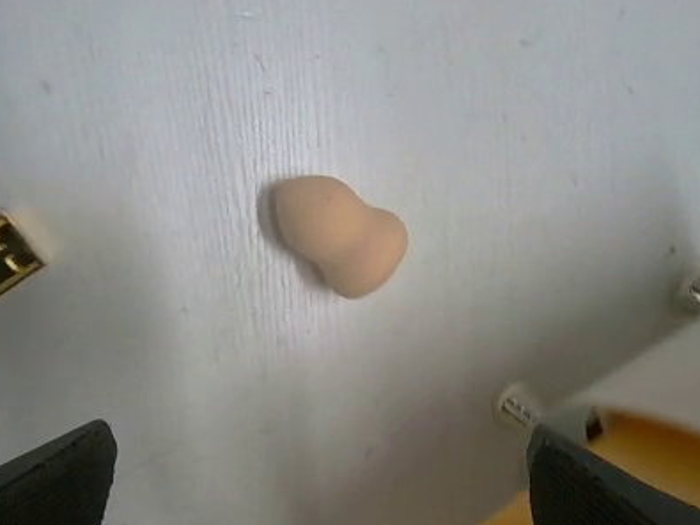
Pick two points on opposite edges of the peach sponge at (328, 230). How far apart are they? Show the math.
True size ≈ 6.3 cm
Edge pixels: (267, 193), (394, 271)
Size in pixels = √((394 − 267)² + (271 − 193)²) = 149 px
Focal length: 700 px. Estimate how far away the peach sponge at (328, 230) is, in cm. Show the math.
Distance from the camera = focal length × true size / size in pixels = 700 × 6.3 / 149 = 29.6 cm
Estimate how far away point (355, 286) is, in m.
0.297
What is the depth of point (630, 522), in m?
0.096
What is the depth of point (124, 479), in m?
0.292
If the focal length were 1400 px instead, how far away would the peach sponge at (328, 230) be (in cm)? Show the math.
Distance from the camera = focal length × true size / size in pixels = 1400 × 6.3 / 149 = 59.2 cm
